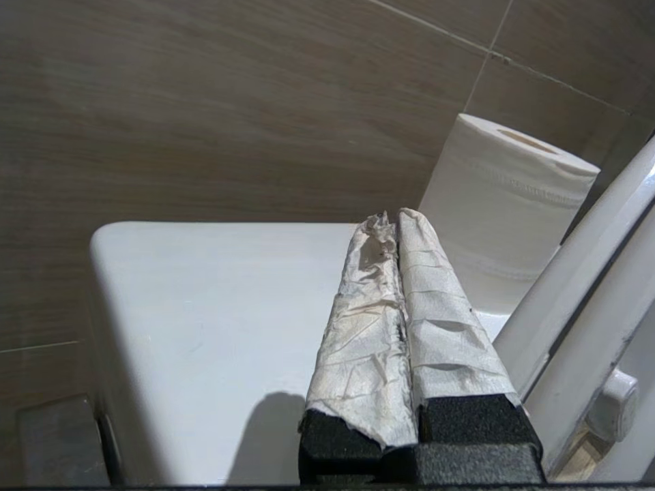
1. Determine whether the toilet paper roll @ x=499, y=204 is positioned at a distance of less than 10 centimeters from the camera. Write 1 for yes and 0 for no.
0
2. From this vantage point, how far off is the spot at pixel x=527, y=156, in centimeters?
23.6 centimeters
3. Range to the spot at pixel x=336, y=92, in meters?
0.384 meters
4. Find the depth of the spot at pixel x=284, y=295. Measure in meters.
0.240 meters
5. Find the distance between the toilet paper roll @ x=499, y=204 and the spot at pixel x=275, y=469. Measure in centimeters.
18.5 centimeters
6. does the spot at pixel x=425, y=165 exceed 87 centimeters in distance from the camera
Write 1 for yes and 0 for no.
0
